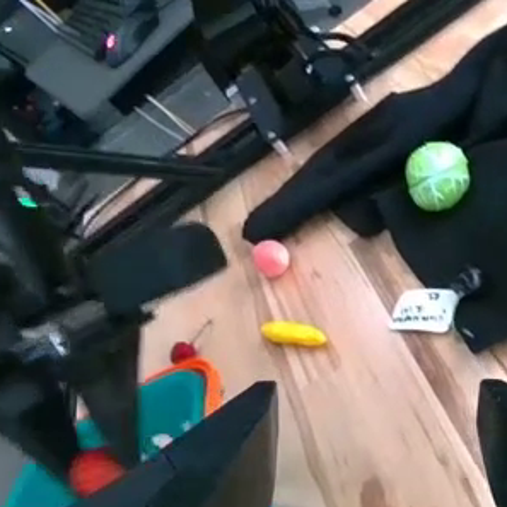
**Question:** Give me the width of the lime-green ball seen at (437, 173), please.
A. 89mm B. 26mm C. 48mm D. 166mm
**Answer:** C

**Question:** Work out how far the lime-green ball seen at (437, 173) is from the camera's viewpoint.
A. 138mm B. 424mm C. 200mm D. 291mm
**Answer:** B

